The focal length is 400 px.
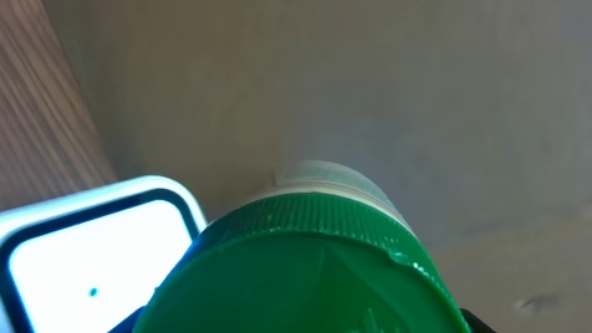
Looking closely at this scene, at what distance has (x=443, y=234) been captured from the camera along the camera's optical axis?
22.0 cm

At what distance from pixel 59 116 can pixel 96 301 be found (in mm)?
154

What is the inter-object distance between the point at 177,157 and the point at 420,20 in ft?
0.602

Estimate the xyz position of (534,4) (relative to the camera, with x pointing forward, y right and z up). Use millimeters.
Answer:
(191, 115, 78)

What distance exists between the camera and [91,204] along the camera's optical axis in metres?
0.183

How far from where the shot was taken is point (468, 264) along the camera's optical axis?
216 mm

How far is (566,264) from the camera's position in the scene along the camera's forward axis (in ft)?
0.644

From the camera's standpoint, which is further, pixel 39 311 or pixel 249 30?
pixel 249 30

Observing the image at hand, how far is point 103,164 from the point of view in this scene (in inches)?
11.32

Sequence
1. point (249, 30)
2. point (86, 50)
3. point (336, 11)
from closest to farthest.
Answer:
point (336, 11) < point (249, 30) < point (86, 50)

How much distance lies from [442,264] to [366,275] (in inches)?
7.01

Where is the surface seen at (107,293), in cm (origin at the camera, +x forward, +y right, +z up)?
(17.5, -8.1, -5.5)

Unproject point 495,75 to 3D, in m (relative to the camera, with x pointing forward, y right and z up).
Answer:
(0.202, 0.102, 0.047)

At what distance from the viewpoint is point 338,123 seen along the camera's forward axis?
24.0 centimetres

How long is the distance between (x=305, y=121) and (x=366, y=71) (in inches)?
1.85

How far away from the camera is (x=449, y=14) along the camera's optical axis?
0.208 metres

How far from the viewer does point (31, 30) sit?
283mm

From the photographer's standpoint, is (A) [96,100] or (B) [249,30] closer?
(B) [249,30]

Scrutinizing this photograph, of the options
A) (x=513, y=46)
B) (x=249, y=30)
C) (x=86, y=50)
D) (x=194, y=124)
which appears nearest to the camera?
(x=513, y=46)

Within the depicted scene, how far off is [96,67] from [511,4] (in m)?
0.281

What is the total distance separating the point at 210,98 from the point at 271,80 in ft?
0.156

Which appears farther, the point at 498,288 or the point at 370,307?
the point at 498,288

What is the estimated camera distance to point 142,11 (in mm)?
293
